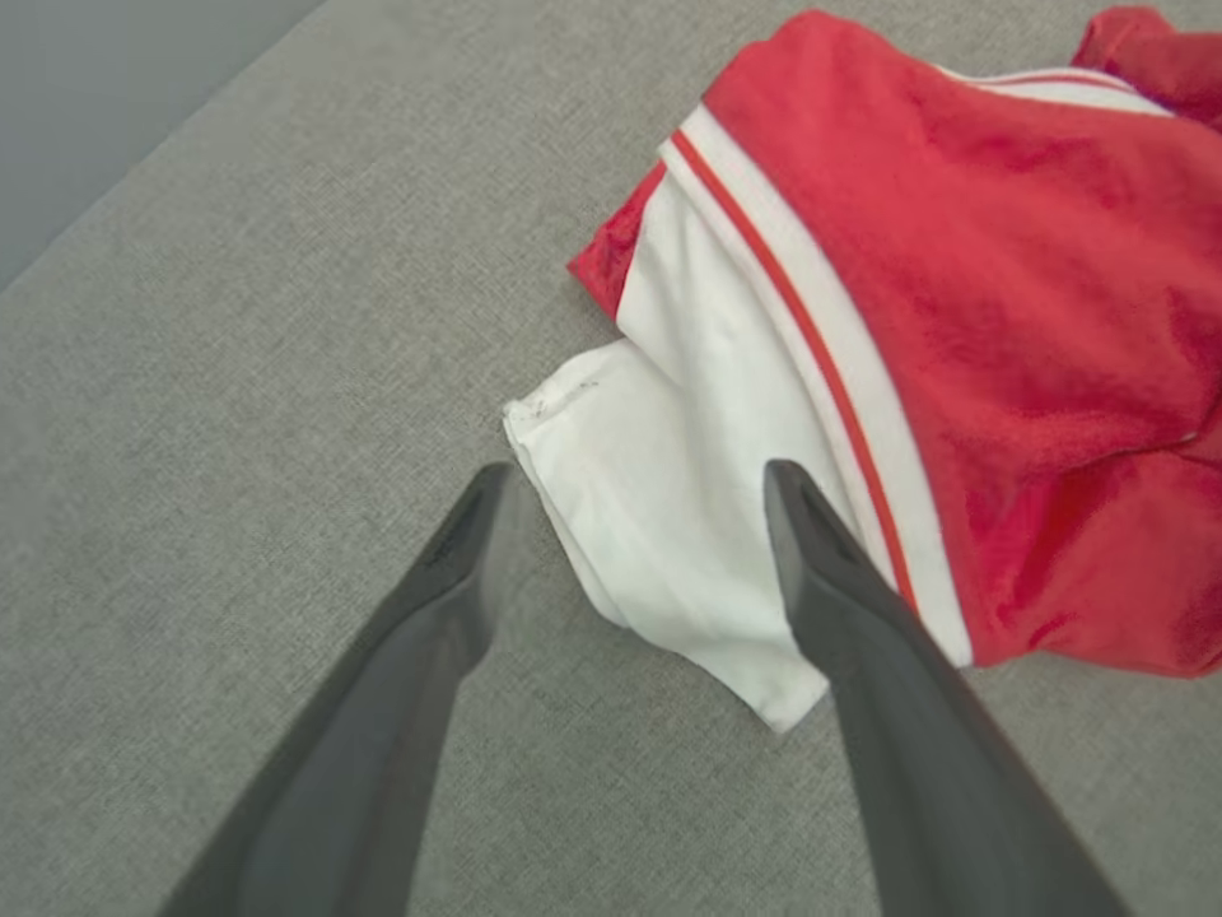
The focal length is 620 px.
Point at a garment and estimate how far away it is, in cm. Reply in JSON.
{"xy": [1031, 294], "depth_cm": 13.7}
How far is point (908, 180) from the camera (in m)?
0.14
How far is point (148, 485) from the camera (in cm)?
18.4
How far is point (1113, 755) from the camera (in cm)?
17.5
